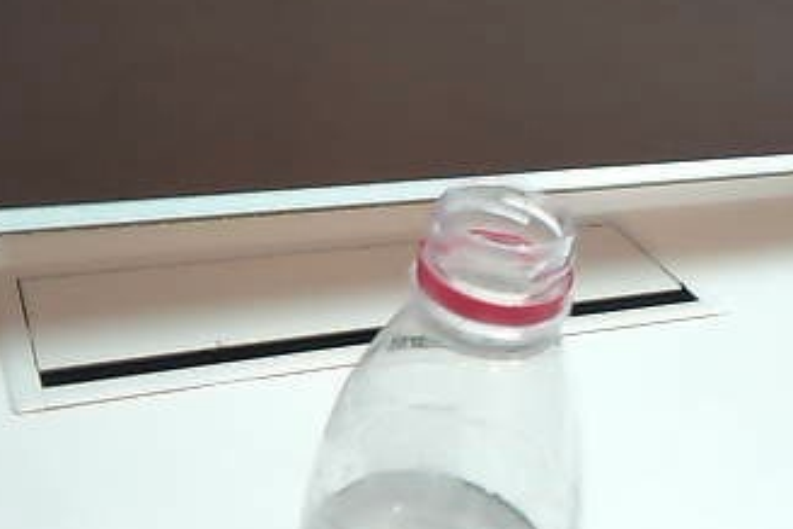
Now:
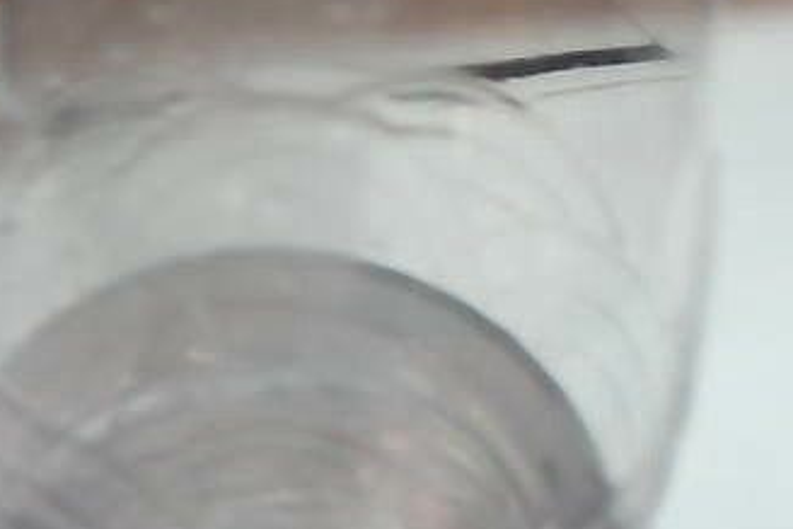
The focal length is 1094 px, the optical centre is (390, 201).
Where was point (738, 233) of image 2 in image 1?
[724, 444]
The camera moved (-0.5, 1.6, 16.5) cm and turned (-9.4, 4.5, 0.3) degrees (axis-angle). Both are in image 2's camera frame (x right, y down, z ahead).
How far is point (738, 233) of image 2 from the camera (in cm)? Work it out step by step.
In image 1: (724, 444)
Lens distortion: small
Without the rotation = (724, 444) rotated by (9.4, -4.5, -0.3) degrees = (626, 256)
Disparity in x = 626 - 738 = -112 px
Pixels from centre = 626 - 390 = 236 px
Depth = (focal length · move right - pixels from centre · move ahead) / disparity = (1094 · (-0.5) - 236 · 16.5) / (-112) = (-547 - 3894) / (-112) = -4441 / (-112) = 39.7 cm
